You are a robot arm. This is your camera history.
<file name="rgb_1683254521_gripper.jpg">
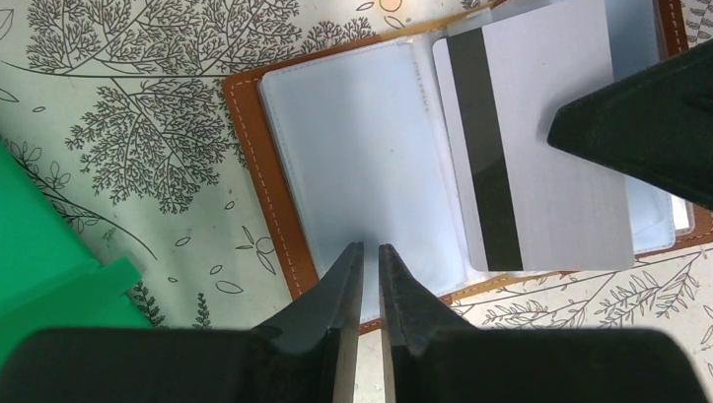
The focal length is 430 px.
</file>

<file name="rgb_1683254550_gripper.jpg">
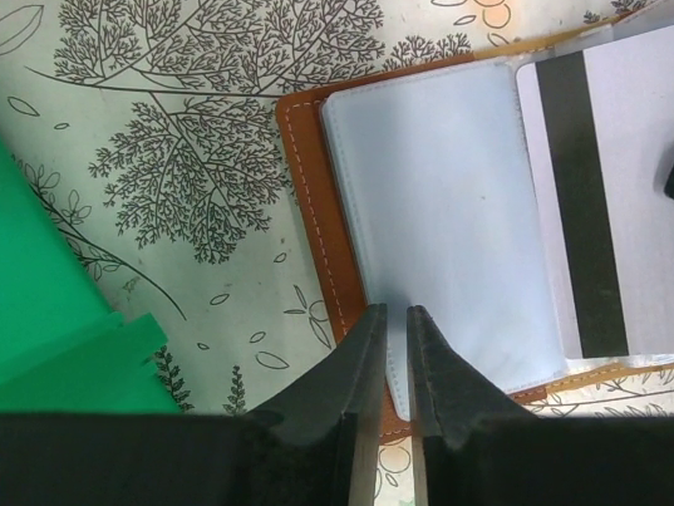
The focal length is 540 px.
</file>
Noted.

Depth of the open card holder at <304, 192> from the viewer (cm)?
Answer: Approximately 15.4 cm.
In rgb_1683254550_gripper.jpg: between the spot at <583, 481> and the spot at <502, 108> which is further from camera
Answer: The spot at <502, 108> is further away.
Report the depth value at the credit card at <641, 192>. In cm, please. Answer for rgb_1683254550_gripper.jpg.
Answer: Roughly 13.1 cm from the viewpoint.
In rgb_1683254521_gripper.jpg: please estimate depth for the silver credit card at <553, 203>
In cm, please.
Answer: About 13.7 cm from the camera.
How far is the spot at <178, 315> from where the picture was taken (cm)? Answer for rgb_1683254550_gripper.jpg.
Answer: Close to 16.3 cm.
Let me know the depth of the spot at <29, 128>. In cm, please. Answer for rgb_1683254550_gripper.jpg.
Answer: Looks like 16.0 cm.
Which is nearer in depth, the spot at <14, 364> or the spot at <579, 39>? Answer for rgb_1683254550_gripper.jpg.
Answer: Looks like the spot at <14, 364>.
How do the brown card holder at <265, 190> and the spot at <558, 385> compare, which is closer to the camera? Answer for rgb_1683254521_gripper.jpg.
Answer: The spot at <558, 385>, it seems.
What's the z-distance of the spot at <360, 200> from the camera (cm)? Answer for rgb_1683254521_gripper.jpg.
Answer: I'd estimate 15.2 cm.
